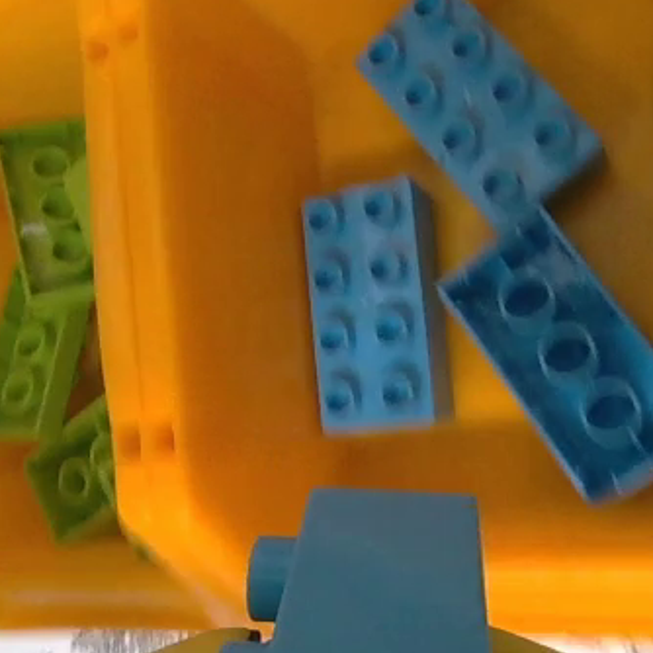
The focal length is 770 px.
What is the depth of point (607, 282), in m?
0.192
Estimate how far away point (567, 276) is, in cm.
18.0
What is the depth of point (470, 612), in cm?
6.7
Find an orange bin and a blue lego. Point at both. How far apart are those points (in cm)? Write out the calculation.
Orange bin: at (212, 32), depth ≈ 18.2 cm
Blue lego: at (478, 106), depth ≈ 18.9 cm
Difference across the image ≈ 6.7 cm
Depth difference = 18.9 − 18.2 = 0.7 cm
Total distance = √(difference across the image² + depth difference²) = √(6.7² + 0.7²) = 6.7 cm
